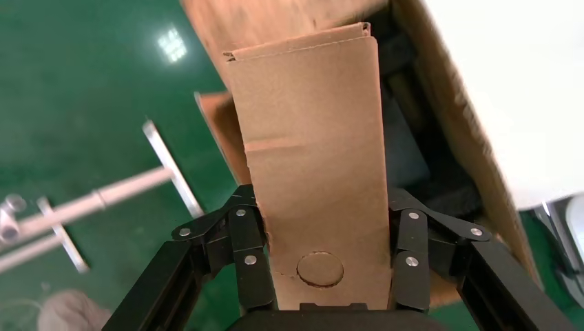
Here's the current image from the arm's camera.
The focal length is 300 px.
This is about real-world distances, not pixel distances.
Operator: What distance is there between point column 544, row 156 and point column 507, row 163? Round it.
Robot: approximately 5 cm
Operator: Find the depth of point column 507, row 163. Round it.
Robot: approximately 47 cm
Operator: Give the depth of point column 544, row 156 relative to the camera. Round it.
Robot: approximately 45 cm
Operator: Report the point-to-point distance between point column 560, row 107 and point column 549, row 161. Round it.
Robot: approximately 8 cm
Operator: Give me the range from the camera to point column 542, row 152. Round it.
Robot: approximately 45 cm
